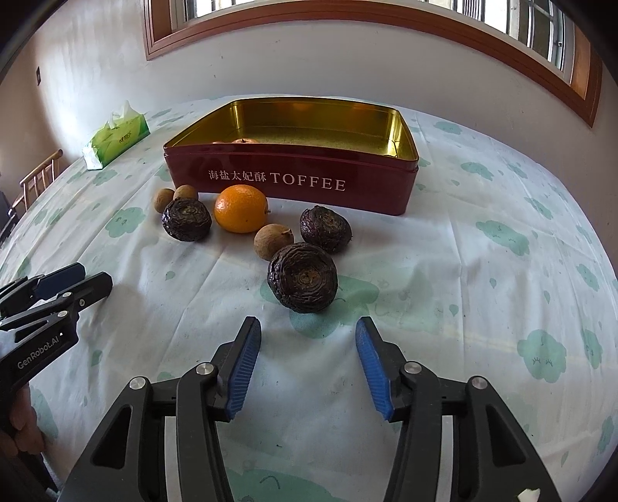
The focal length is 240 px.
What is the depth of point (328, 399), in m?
0.103
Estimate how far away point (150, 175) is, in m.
0.245
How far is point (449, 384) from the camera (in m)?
0.068
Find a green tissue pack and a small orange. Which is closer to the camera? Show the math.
Green tissue pack: pixel (125, 128), depth ≈ 30.4 cm
Small orange: pixel (241, 208), depth ≈ 15.4 cm
Comparison: 15.4 < 30.4
Closer: small orange
